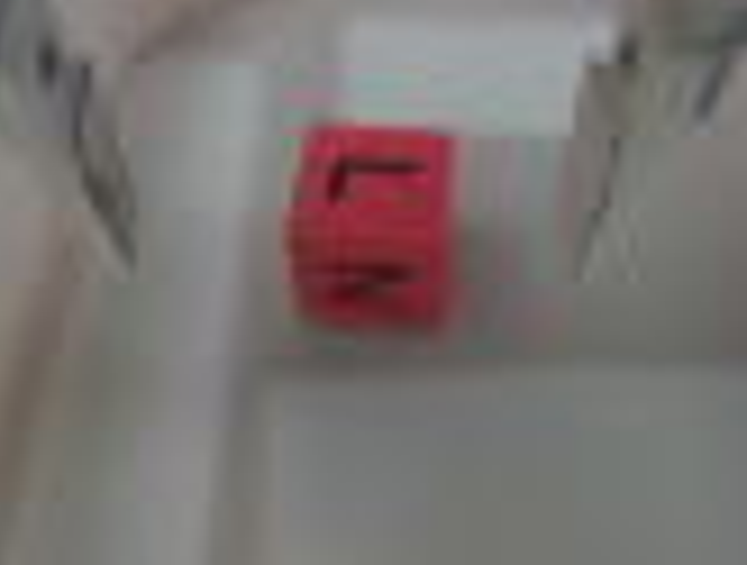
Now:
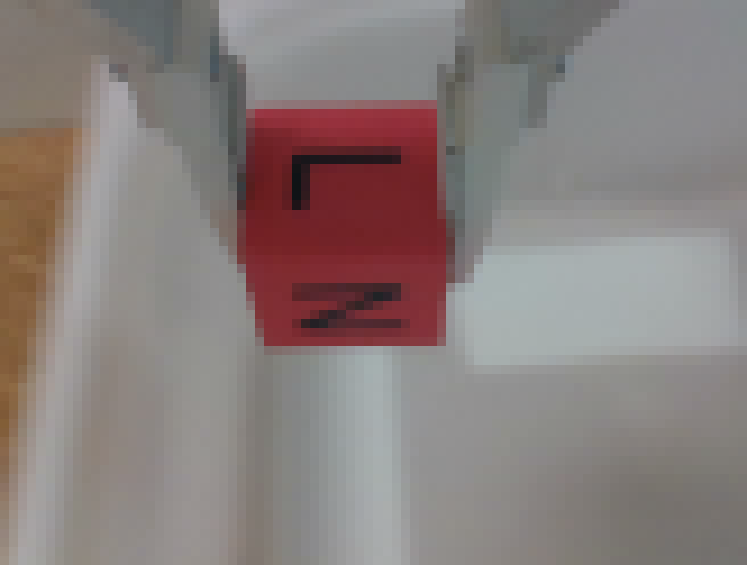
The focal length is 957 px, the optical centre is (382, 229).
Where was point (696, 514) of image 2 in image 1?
[590, 295]
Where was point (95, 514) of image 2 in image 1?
out of view
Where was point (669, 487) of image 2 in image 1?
[565, 266]
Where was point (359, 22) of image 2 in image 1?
out of view
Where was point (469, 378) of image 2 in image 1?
hidden
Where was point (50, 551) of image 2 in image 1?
out of view
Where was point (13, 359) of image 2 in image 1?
out of view
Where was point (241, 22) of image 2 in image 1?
out of view
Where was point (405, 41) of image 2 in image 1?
out of view
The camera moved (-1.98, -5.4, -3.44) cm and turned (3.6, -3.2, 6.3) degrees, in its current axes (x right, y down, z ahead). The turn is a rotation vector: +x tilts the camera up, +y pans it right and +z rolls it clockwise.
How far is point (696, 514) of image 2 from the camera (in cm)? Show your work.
Match in image 1: (590, 295)
Lens distortion: small
With the camera's turn undone = (590, 295) rotated by (-3.6, 3.2, -6.3) degrees = (657, 330)
Disparity in y = 330 - 514 = -184 px
Pixels from centre = 330 - 229 = 101 px
Depth = (focal length * move down - pixels from centre * move ahead) / disparity = (957 * (-5.4) - 101 * (-3.44)) / (-184) = (-5167.8 - (-347.44)) / (-184) = -4820.36 / (-184) = 26.2 cm
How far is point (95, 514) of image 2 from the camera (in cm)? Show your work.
Match in image 1: out of view, so can't triangulate
Estimated depth ≈ 20.6 cm
